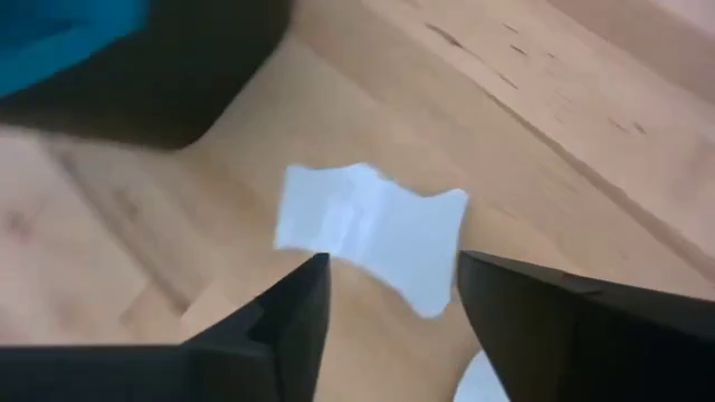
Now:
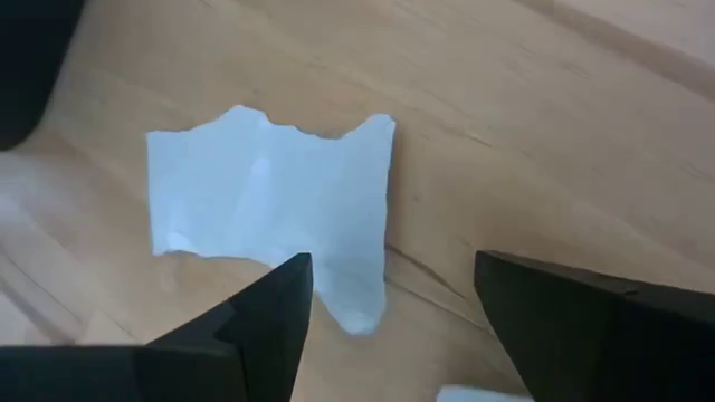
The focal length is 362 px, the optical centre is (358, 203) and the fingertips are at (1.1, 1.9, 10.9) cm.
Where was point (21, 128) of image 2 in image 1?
[189, 140]
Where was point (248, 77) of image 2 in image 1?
[368, 146]
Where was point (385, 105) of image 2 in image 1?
[462, 185]
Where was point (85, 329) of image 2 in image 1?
[196, 297]
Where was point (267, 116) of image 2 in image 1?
[378, 173]
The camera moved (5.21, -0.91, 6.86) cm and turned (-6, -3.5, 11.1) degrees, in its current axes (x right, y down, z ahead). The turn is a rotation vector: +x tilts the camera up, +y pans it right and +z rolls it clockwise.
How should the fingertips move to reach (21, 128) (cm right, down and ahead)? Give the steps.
Same point in image 1: (189, 140)
Lens distortion: small
With the camera's turn undone = (189, 140) rotated by (6, 3.5, -11.1) degrees = (200, 134)
Shift in x = 200 - 21 = 179 px
Pixels from centre = 200 - 358 = -158 px
Depth = (focal length × move right - pixels from centre × move ahead) / shift = (362 × 5.21 - (-158) × 6.86) / 179 = (1886.02 - (-1083.88)) / 179 = 2969.9 / 179 = 16.6 cm
Right of the camera ≈ -15.6 cm
Down from the camera ≈ -3.4 cm
From the fingertips = (right, down, depth) - fingertips = (-15.6, -3.4, 16.6) - (1.1, 1.9, 10.9) = (-16.7, -5.3, 5.7) cm
Between the fingers? no
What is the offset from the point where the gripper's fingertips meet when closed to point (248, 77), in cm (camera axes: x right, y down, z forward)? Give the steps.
Same point in image 1: (368, 146)
Lens distortion: small
With the camera's turn undone = (368, 146) rotated by (6, 3.5, -11.1) degrees = (375, 103)
Shift in x = 375 - 248 = 127 px
Pixels from centre = 375 - 358 = 17 px
Depth = (focal length × move right - pixels from centre × move ahead) / shift = (362 × 5.21 - 17 × 6.86) / 127 = (1886.02 - 116.62) / 127 = 1769.4 / 127 = 13.9 cm
Right of the camera = (x - centre x) × depth / focal length = (248 - 358) × 13.9 / 362 = -4.2 cm
Down from the camera = (y - centre y) × depth / focal length = (77 - 203) × 13.9 / 362 = -4.8 cm
From the fingertips = (right, down, depth) - fingertips = (-4.2, -4.8, 13.9) - (1.1, 1.9, 10.9) = (-5.3, -6.7, 3.0) cm
Between the fingers? no
